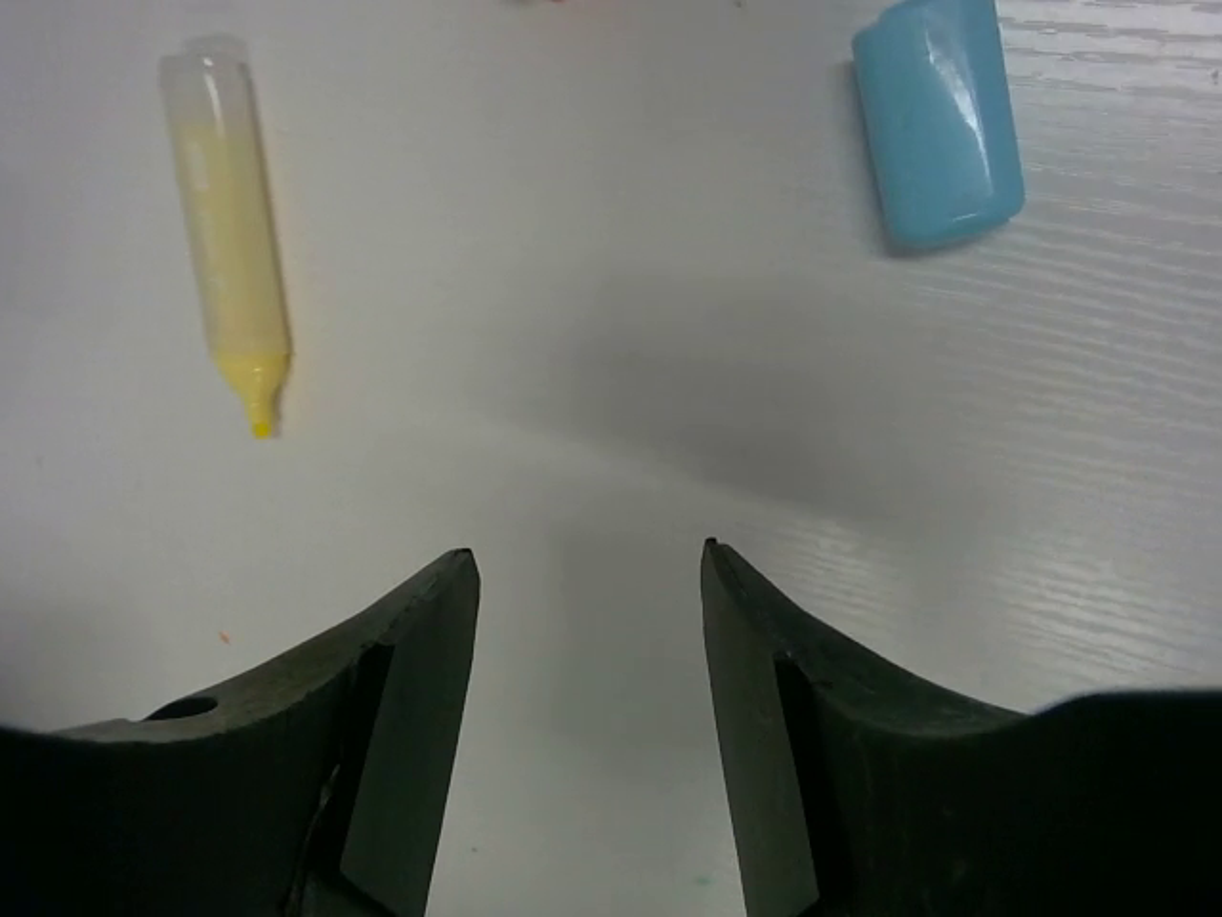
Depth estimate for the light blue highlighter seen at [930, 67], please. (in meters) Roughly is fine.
around 0.14 meters
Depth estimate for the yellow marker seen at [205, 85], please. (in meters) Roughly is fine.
around 0.20 meters
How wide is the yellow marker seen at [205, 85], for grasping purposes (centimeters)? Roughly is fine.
around 2 centimeters
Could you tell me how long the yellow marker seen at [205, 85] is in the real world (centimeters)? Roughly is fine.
around 11 centimeters
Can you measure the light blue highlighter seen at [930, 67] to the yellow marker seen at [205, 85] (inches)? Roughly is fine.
around 7 inches
